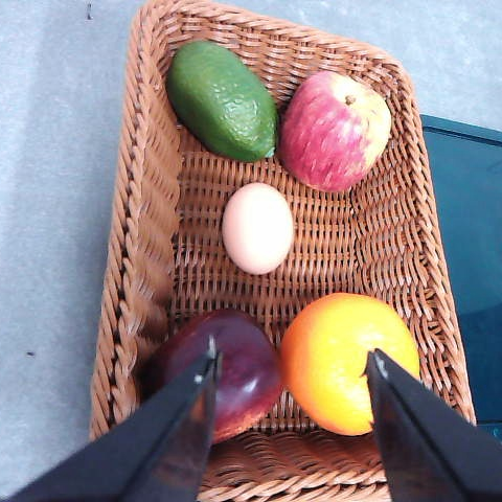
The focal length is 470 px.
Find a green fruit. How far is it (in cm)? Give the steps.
Position in the image: (219, 98)
Endpoints: (175, 53), (271, 154)
Apparent size = sqrt((271 - 175)**2 + (154 - 53)**2) = 139 px
True size ~ 8.4 cm
Distance = focal length * true size / apparent size = 470 * 8.4 / 139 = 28.4 cm
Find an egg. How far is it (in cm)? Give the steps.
Position in the image: (258, 232)
Endpoints: (257, 183), (257, 274)
Apparent size = 274 - 183 = 91 px
True size ~ 5.7 cm
Distance = focal length * true size / apparent size = 470 * 5.7 / 91 = 29.4 cm
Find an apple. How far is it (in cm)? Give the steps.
Position in the image: (335, 130)
Endpoints: (307, 184), (358, 82)
Apparent size = sqrt((358 - 307)**2 + (184 - 82)**2) = 114 px
True size ~ 7.5 cm
Distance = focal length * true size / apparent size = 470 * 7.5 / 114 = 30.9 cm
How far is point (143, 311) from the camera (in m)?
0.24
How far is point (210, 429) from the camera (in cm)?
11.4
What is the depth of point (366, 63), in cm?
35.3
